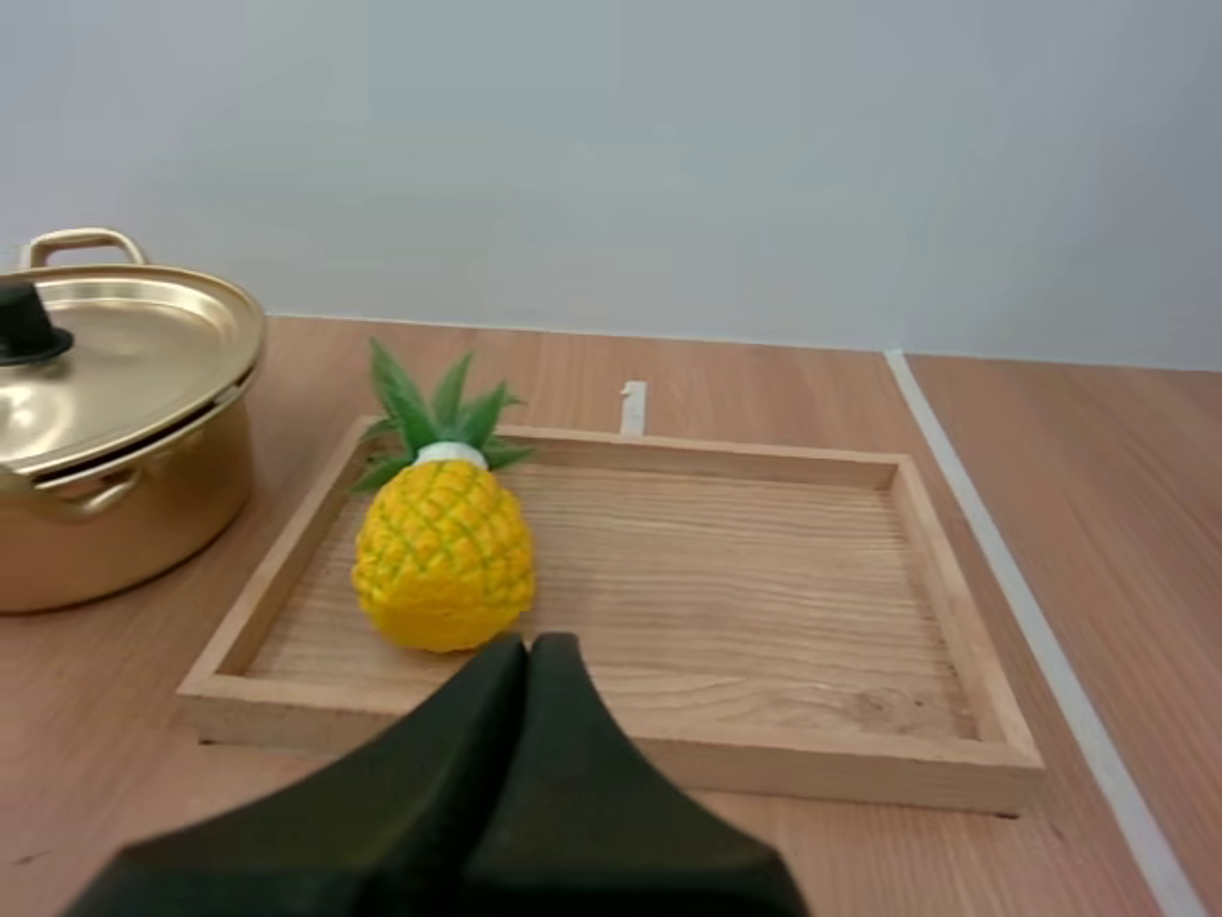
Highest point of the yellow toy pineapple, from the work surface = 6.6 centimeters
